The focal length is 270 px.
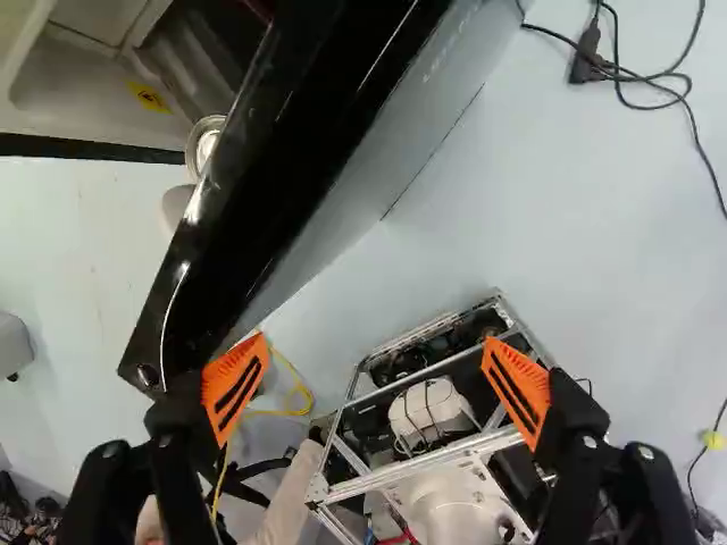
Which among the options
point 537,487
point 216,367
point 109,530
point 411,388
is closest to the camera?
point 109,530

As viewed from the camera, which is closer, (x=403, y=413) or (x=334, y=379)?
(x=403, y=413)

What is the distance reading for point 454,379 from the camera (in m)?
0.650

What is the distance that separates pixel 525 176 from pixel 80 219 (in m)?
1.625

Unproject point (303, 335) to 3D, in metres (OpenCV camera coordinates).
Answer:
(-0.274, 0.200, 1.066)

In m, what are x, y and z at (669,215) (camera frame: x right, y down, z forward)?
(0.860, -0.202, 0.761)

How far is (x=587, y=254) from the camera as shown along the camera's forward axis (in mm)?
826

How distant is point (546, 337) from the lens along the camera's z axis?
0.929 meters

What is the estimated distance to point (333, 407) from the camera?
116.4 cm

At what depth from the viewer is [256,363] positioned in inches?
6.55

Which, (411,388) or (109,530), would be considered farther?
(411,388)

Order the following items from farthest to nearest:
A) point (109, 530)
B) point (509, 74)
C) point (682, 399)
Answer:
1. point (682, 399)
2. point (509, 74)
3. point (109, 530)

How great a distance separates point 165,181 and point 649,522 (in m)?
1.261

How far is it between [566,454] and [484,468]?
41.1cm

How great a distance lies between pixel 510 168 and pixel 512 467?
2.440 ft

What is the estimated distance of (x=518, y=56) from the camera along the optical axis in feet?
2.287

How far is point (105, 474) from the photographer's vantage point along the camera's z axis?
90 mm

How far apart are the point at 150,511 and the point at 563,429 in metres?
0.916

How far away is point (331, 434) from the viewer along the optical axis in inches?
26.60

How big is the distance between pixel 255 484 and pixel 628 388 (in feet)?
5.755

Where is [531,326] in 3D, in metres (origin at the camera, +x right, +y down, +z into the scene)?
(0.539, 0.143, 0.925)

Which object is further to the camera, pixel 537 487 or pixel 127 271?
pixel 127 271

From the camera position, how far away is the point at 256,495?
1371mm
